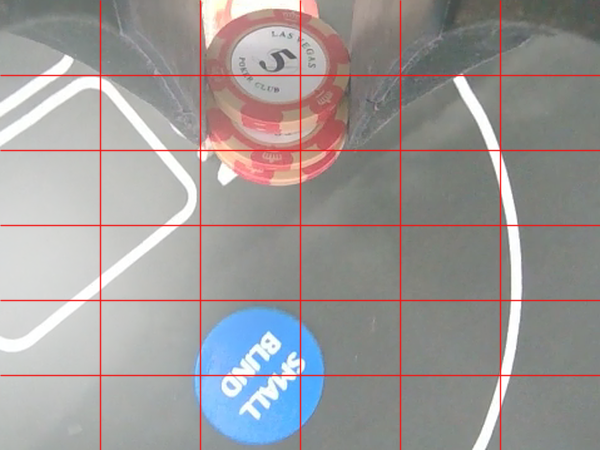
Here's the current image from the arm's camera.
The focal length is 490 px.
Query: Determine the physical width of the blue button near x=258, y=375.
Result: That'd be about 50 mm.
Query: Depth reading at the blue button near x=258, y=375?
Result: 184 mm or so.
